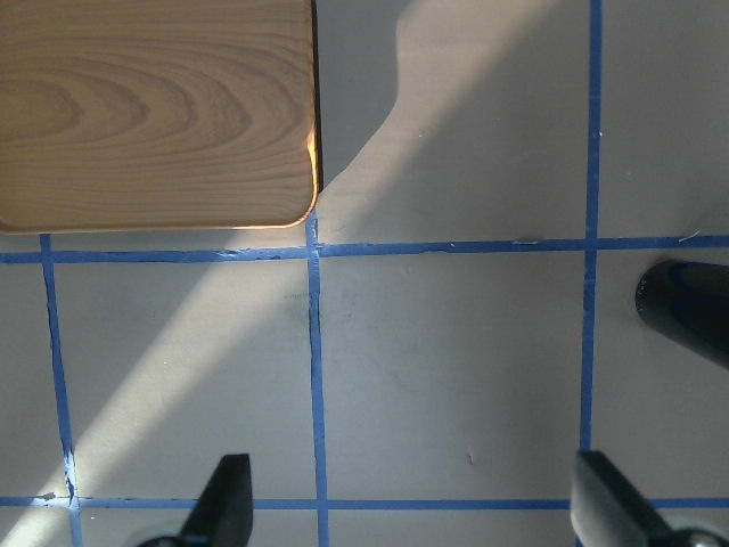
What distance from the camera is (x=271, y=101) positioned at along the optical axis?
444 millimetres

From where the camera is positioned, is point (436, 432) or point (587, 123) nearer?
point (587, 123)

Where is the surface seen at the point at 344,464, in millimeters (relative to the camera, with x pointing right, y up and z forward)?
(-23, -178, 489)

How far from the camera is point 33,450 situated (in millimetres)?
502

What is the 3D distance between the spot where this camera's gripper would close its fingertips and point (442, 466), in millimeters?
351

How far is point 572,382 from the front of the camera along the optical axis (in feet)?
1.54

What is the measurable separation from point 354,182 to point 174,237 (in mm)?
167

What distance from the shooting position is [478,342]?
0.47 meters

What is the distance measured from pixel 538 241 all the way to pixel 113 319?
38.7 cm

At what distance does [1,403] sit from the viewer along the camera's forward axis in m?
0.50

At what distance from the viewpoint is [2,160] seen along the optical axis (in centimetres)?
46.3

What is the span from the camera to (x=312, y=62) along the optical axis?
43.5cm

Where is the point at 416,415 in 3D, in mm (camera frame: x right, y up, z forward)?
(43, -130, 480)

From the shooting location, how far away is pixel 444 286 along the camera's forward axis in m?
0.46

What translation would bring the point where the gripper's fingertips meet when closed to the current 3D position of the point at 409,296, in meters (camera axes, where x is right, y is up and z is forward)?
(0.023, 0.037, 0.305)

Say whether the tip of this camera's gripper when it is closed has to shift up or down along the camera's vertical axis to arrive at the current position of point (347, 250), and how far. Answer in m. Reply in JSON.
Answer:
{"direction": "up", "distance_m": 0.078}

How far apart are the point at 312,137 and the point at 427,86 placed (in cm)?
10.5

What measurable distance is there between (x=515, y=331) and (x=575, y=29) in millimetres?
256

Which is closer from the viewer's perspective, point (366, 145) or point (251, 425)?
point (366, 145)

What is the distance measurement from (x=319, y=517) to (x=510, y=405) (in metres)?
0.21

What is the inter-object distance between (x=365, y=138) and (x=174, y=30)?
18.3cm

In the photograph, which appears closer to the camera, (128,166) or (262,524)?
(128,166)

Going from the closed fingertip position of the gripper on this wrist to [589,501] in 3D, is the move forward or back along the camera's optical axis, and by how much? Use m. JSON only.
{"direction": "back", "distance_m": 0.026}

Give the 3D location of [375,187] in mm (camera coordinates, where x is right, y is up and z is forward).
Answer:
(5, 73, 454)

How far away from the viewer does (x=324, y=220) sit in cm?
46.0
